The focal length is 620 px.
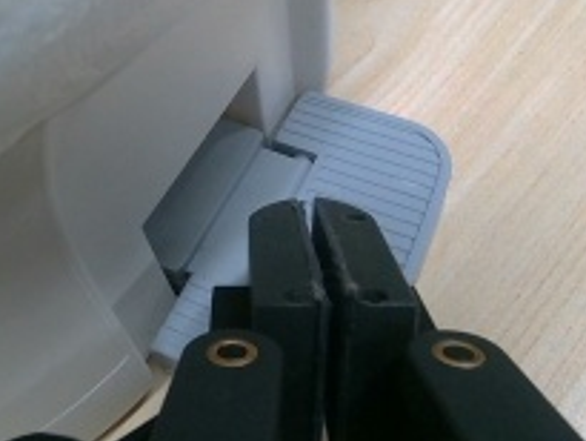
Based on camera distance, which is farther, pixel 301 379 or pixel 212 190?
pixel 212 190

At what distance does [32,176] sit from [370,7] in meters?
0.135

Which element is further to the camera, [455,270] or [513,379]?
[455,270]

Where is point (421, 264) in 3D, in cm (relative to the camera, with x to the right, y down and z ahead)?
(2.4, 0.8, 12.0)

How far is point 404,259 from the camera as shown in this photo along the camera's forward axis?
11.6cm

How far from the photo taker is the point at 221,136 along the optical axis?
0.133 m

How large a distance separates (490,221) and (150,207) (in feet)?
0.253

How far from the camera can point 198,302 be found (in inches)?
4.04

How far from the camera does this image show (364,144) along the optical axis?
5.22 inches

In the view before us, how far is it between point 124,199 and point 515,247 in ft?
0.264

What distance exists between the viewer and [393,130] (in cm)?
13.4

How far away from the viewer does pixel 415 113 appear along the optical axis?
0.501 feet

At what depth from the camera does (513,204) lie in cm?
13.4

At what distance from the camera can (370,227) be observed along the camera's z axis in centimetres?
9.2

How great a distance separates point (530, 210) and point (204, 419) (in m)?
0.097

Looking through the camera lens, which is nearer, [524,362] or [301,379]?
[301,379]

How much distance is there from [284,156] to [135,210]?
0.049 meters

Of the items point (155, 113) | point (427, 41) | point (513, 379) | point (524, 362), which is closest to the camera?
point (513, 379)

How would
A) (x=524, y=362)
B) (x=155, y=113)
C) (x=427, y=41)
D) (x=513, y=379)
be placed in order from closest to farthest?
1. (x=513, y=379)
2. (x=155, y=113)
3. (x=524, y=362)
4. (x=427, y=41)

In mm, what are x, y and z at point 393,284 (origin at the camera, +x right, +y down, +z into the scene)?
(12, 8, 76)

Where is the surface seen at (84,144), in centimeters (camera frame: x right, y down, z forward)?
(-2.5, -0.9, 7.3)

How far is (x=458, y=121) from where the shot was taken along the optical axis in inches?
5.88
